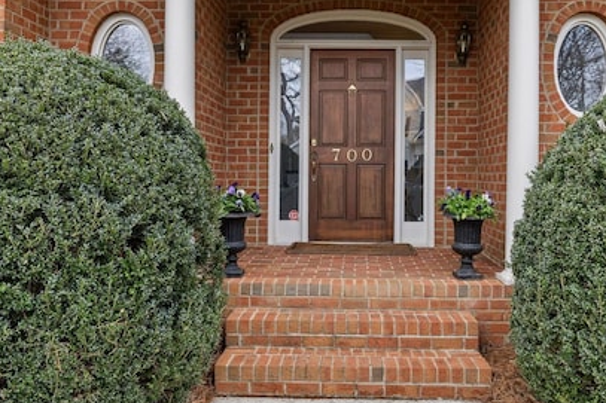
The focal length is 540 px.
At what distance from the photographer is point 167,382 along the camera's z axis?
104 inches

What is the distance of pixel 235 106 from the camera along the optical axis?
5.53 meters

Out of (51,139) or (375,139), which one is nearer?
(51,139)

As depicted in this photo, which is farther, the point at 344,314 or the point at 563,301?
the point at 344,314

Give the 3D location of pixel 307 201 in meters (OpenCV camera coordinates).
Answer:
(0.06, 0.00, 5.56)

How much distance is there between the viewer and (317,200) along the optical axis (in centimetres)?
557

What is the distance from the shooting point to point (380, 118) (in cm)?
545

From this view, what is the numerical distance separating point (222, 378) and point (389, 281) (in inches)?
47.7

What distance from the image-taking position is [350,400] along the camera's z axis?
3.07 metres

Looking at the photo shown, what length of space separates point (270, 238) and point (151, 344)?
121 inches

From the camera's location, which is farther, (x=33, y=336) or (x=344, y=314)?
(x=344, y=314)

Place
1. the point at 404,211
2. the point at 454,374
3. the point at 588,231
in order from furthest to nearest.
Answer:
the point at 404,211, the point at 454,374, the point at 588,231

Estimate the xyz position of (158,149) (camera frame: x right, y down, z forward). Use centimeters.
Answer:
(-64, -24, 252)

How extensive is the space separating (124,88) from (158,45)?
7.17ft

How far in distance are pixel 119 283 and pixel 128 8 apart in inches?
122

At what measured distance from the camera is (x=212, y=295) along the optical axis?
2867 millimetres

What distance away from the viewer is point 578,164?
94.8 inches

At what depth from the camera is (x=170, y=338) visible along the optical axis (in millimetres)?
2532

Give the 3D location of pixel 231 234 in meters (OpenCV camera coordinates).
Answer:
(-0.51, 0.24, 4.05)

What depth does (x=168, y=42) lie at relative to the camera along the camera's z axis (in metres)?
3.92

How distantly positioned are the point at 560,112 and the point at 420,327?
2208 millimetres

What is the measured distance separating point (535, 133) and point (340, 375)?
2105 mm

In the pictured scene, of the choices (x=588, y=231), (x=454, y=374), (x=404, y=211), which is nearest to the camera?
(x=588, y=231)
